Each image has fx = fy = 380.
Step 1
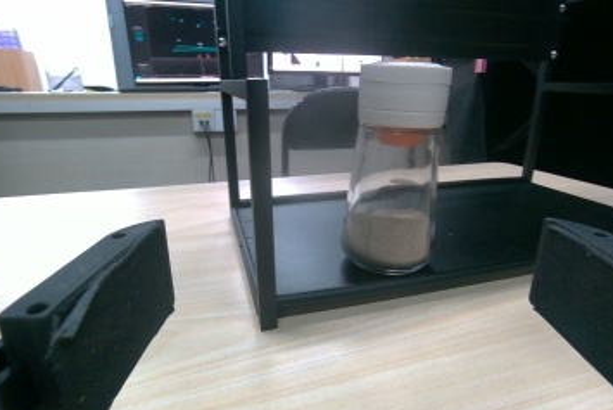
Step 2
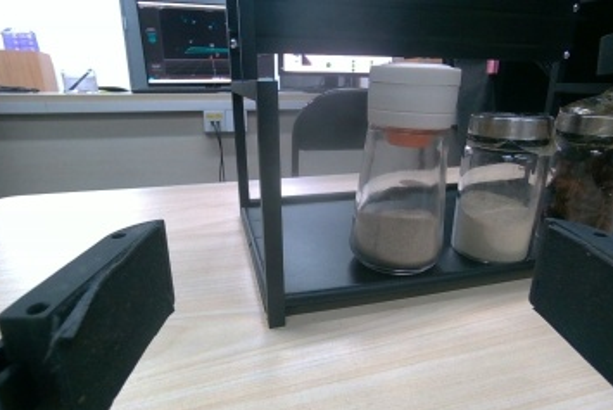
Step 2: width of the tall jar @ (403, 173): 0.070 m
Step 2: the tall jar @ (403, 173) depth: 0.306 m
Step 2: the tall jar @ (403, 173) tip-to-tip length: 0.169 m
